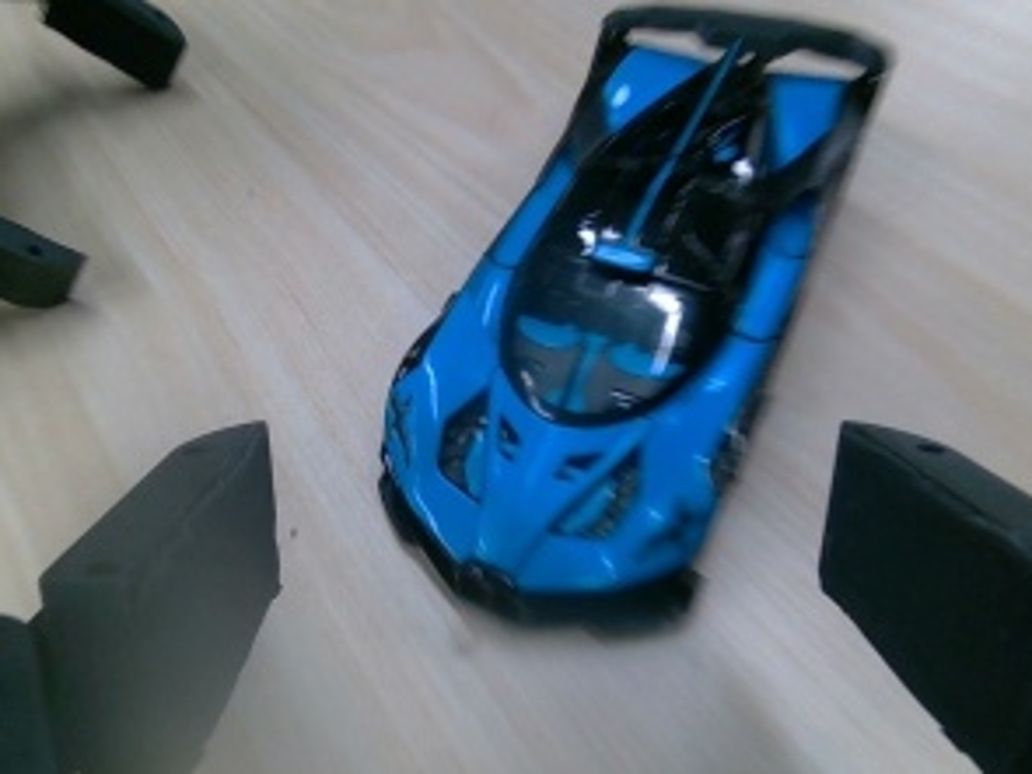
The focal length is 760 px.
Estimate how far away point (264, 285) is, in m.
0.206
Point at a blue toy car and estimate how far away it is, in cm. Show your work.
Pixel: (582, 372)
Edges: (490, 252), (772, 358)
Apparent span = sqrt((772 - 490)^2 + (358 - 252)^2) = 301 px
True span ≈ 6.0 cm
Depth = focal length * true span / apparent span = 760 * 6.0 / 301 = 15.1 cm
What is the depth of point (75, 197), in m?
0.238
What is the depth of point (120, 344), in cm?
20.1
